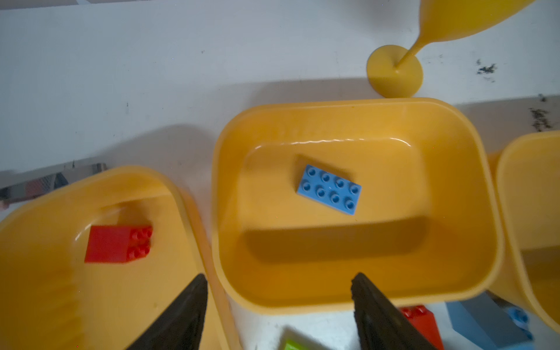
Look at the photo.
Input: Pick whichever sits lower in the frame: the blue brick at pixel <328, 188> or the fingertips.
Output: In the frame, the fingertips appear lower than the blue brick at pixel <328, 188>.
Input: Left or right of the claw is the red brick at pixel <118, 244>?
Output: Left for the red brick at pixel <118, 244>.
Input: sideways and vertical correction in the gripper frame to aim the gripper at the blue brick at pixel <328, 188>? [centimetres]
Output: To center the blue brick at pixel <328, 188> on the tool axis, the gripper moves 5.6 centimetres right and 2.3 centimetres down.
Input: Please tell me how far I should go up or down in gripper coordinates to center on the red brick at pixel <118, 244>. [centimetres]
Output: The up/down move of the end effector in its own frame that lines it up with the red brick at pixel <118, 244> is 5.4 centimetres down.
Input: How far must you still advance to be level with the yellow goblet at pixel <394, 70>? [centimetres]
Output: Around 22.2 centimetres to go.
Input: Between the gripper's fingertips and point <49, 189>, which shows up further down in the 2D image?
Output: In the 2D image, the gripper's fingertips appear further down.
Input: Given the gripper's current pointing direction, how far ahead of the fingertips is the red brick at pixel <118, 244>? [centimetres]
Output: Looks like 7.7 centimetres.
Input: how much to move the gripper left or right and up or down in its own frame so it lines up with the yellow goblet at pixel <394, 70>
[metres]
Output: The alignment correction needed for the yellow goblet at pixel <394, 70> in the end effector's frame is 0.155 metres right and 0.082 metres up.
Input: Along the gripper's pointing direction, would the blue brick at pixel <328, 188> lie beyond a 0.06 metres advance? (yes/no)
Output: Yes.
